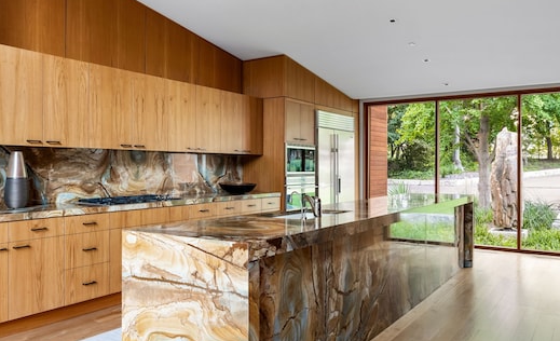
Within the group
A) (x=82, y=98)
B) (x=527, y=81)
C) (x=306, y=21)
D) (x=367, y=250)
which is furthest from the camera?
(x=527, y=81)

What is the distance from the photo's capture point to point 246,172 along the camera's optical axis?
6.52 meters

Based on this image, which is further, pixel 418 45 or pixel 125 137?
pixel 418 45

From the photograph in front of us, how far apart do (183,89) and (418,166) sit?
3974mm

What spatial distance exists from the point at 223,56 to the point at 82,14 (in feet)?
6.60

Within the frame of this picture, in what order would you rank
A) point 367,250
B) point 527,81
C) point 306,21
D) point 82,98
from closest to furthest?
point 367,250 < point 82,98 < point 306,21 < point 527,81

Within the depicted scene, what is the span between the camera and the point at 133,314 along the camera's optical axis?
2.38 metres

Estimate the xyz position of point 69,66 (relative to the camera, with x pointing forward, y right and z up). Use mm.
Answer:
(4047, -1736, 859)

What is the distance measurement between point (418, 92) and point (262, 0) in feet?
10.8

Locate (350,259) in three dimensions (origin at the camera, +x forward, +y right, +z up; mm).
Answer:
(2869, 423, -536)

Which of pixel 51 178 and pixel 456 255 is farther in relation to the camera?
pixel 456 255

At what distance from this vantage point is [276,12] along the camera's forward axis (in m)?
4.97

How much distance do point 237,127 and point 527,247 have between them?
428 centimetres

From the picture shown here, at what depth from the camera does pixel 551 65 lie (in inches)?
220

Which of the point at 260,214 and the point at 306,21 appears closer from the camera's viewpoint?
the point at 260,214

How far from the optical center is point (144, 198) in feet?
16.0

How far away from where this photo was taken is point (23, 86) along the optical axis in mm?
3712

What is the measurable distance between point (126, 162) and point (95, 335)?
80.2 inches

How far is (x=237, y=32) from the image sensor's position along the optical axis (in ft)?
18.4

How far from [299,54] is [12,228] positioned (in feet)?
12.8

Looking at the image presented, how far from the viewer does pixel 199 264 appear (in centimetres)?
214

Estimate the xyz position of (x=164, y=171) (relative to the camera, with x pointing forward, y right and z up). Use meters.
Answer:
(5.46, -1.30, -0.01)

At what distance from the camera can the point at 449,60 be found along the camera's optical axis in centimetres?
575
